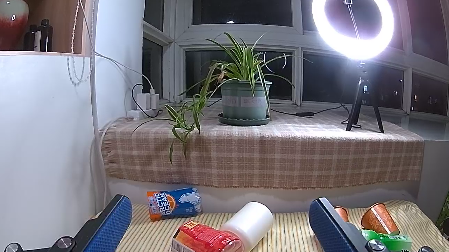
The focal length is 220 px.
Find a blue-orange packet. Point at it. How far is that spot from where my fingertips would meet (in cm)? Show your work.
Where the fingertips would meet: pixel (217, 193), depth ≈ 13.1 cm
Blue-orange packet: pixel (181, 202), depth ≈ 45.7 cm
Ahead = object depth - fingertip depth = 45.7 - 13.1 = 32.6 cm
Right of the fingertips ≈ -8.1 cm
Down from the fingertips ≈ 10.9 cm
Distance = sqrt(ahead^2 + right^2 + down^2) = sqrt(32.6^2 + (-8.1)^2 + 10.9^2) = 35.3 cm
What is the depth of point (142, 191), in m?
0.527
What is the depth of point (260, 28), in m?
1.073
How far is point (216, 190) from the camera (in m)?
0.506
